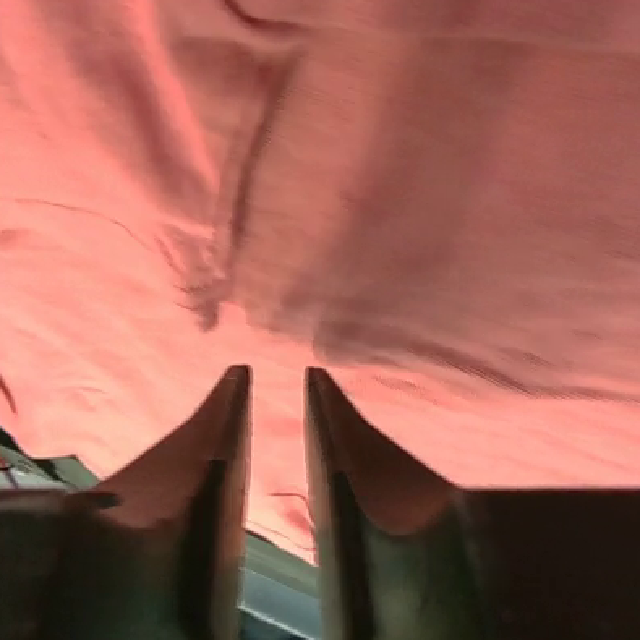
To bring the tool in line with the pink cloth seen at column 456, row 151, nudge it right.
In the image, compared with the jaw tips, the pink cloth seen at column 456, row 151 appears higher.
